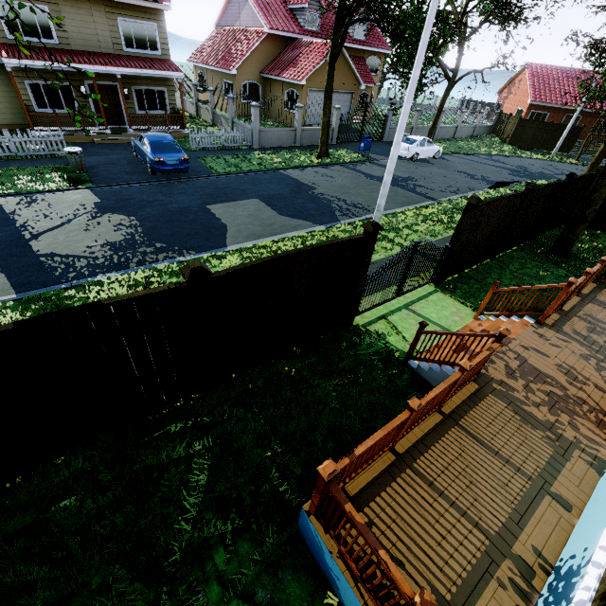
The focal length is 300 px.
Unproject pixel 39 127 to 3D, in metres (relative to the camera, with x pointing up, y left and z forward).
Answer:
(9.64, 14.47, 16.62)

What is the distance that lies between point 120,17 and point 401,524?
24.4 metres

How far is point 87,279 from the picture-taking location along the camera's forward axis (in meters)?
7.90

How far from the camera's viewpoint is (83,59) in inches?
603

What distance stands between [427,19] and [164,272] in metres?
9.65

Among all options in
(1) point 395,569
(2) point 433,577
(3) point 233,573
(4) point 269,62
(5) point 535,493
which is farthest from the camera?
(4) point 269,62

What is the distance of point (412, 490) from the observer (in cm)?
375

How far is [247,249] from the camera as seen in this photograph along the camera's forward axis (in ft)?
32.5

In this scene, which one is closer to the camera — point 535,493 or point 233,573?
point 233,573

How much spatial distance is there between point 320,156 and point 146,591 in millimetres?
20950

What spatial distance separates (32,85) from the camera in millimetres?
15773

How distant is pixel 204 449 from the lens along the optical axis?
4.66m

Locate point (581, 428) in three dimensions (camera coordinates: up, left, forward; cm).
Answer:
(-194, -432, 469)

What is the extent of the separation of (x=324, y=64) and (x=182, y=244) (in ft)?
74.6

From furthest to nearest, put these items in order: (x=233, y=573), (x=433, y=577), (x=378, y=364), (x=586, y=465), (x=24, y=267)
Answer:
1. (x=24, y=267)
2. (x=378, y=364)
3. (x=586, y=465)
4. (x=233, y=573)
5. (x=433, y=577)

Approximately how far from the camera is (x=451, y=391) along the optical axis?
4316 mm

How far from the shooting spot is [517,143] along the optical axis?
3105cm

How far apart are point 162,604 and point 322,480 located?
239 centimetres

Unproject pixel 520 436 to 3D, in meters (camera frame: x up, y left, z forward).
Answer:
(-1.98, -3.21, 4.47)

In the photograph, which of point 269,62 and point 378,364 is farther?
point 269,62

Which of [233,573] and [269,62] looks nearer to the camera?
[233,573]

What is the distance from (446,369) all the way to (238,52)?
1244 inches

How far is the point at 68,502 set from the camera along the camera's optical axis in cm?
387
